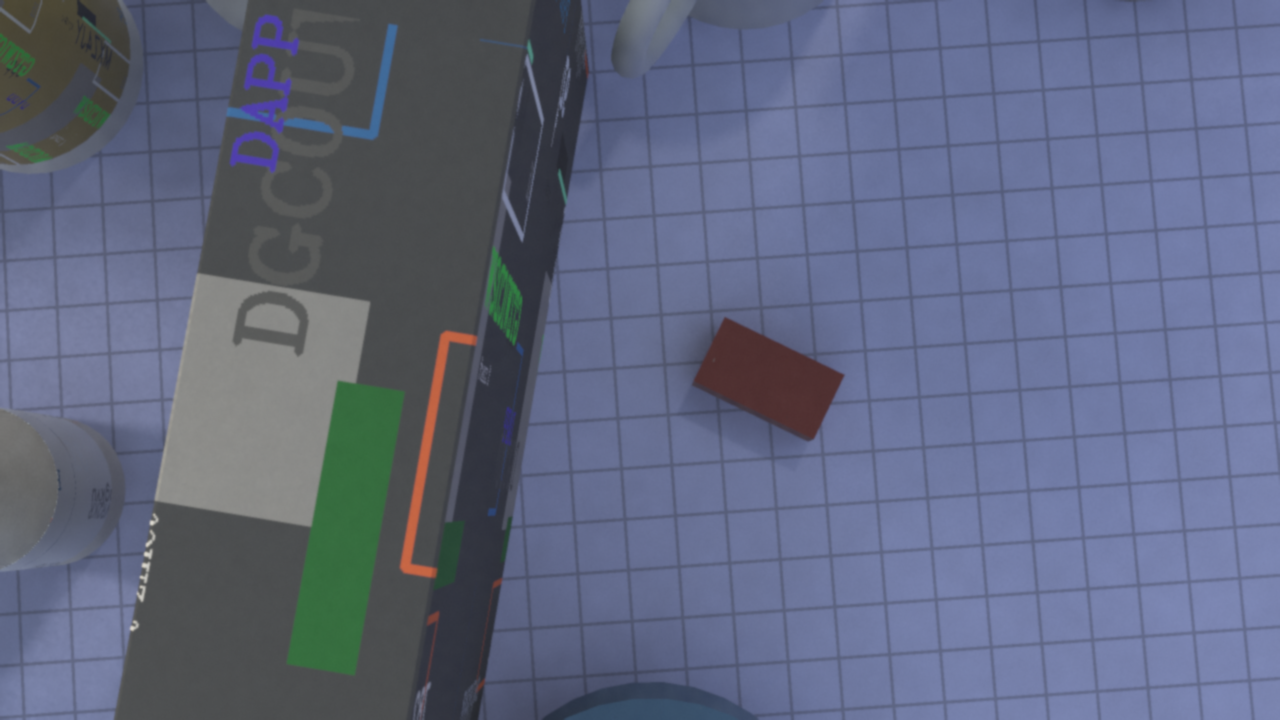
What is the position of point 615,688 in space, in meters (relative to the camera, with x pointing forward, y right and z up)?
(0.545, -0.007, -0.100)

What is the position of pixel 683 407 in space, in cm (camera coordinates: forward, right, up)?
(56.1, 1.4, -1.5)

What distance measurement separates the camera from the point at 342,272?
365mm

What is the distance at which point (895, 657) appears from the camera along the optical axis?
555 mm

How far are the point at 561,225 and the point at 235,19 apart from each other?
118 mm

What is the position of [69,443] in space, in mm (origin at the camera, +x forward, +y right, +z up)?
(517, -164, -24)

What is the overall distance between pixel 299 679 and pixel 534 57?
0.14 m

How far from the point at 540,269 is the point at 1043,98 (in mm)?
178

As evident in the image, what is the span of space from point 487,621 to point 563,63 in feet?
0.54

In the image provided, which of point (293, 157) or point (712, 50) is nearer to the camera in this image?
point (293, 157)

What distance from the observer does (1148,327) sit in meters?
0.56

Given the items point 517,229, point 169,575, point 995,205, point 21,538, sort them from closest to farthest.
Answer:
point 169,575, point 517,229, point 21,538, point 995,205

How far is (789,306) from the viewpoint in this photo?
1.849 ft

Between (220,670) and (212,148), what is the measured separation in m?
0.25

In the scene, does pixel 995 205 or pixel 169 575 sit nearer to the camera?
pixel 169 575

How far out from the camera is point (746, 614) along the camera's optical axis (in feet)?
1.82

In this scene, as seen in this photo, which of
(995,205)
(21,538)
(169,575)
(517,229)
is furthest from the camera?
(995,205)

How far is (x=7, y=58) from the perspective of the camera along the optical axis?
47.0 centimetres

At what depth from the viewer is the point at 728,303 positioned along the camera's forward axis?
56.4 centimetres

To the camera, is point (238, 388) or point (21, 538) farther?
point (21, 538)

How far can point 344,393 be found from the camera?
0.36 m

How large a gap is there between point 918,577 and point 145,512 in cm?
24.1

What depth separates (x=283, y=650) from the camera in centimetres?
35.9
